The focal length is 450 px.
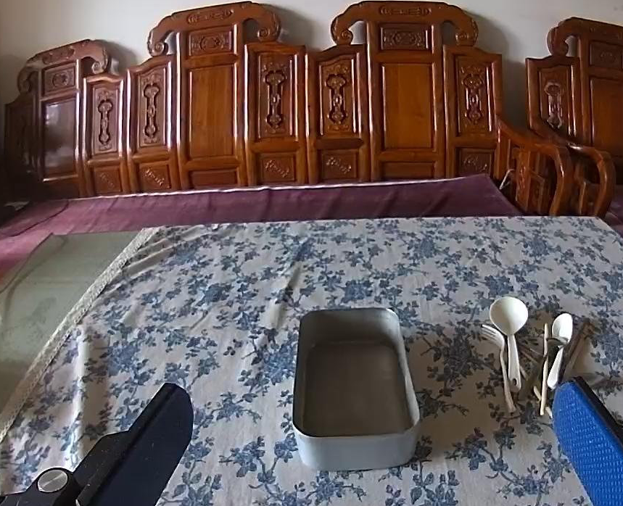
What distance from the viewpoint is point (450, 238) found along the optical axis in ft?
2.765

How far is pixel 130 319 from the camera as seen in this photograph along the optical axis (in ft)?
2.180

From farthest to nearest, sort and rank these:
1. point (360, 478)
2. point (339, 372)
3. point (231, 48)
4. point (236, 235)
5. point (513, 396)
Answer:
1. point (231, 48)
2. point (236, 235)
3. point (339, 372)
4. point (513, 396)
5. point (360, 478)

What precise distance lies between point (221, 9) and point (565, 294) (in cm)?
145.7

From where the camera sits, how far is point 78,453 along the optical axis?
41.2cm

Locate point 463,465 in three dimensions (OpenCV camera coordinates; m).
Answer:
(0.145, 0.211, 0.387)

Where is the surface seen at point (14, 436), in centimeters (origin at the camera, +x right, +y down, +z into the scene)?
(-38.5, 22.3, 43.8)

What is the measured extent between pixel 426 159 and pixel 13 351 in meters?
1.363

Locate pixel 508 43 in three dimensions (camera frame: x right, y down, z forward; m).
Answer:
(0.705, -0.791, 1.410)

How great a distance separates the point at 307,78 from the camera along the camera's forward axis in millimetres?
1489

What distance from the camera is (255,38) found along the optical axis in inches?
57.90

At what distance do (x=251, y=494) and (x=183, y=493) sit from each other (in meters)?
0.070

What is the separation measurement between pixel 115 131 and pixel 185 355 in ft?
4.398

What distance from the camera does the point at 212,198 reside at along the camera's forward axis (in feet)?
4.832

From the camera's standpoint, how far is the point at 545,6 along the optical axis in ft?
4.339

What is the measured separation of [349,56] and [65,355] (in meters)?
1.307

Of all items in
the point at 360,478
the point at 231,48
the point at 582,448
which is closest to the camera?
the point at 582,448

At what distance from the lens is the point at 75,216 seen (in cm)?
145.7

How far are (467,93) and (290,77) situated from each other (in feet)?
2.063

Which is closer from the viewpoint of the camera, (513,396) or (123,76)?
(513,396)

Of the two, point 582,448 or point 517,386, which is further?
point 517,386

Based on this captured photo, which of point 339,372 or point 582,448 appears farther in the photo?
point 339,372

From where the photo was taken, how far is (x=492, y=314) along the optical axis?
0.588 m
